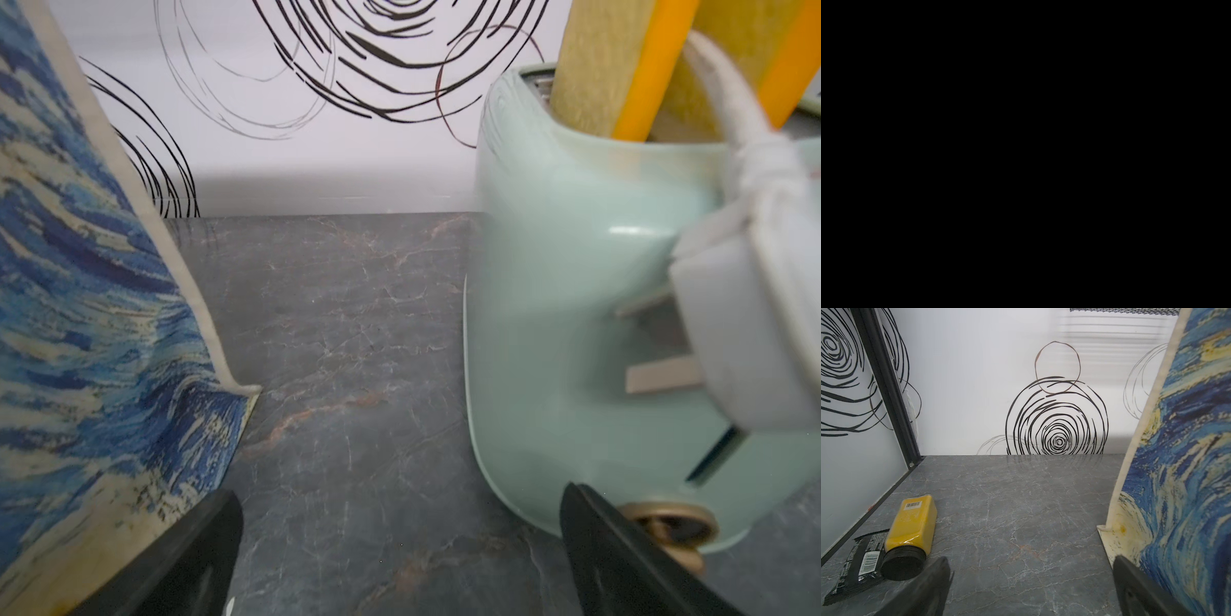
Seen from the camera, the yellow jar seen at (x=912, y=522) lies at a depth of 24 centimeters.
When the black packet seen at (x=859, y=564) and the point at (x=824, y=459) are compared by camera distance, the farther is the point at (x=824, y=459).
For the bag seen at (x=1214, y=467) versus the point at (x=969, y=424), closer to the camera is the bag seen at (x=1214, y=467).
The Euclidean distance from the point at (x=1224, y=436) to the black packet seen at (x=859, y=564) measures 37 centimeters.
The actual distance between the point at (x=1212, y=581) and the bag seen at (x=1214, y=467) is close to 7 centimeters.
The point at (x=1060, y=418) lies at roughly 51 centimeters from the camera.
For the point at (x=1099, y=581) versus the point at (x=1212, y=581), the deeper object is the point at (x=1099, y=581).
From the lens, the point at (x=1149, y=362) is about 45 centimeters away.
